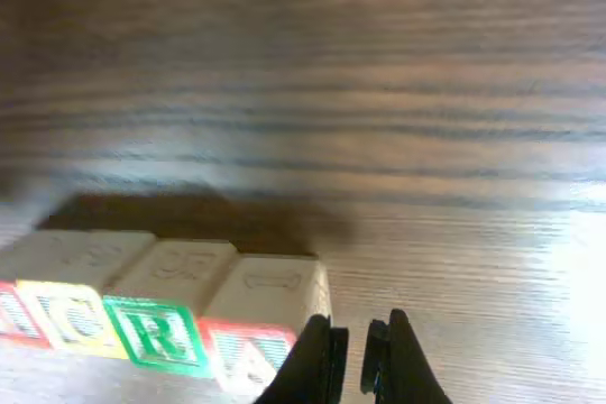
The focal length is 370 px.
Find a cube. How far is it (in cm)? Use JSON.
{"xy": [155, 302], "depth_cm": 10.4}
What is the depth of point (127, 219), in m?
0.130
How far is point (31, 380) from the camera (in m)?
0.206
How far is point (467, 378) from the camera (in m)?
0.132
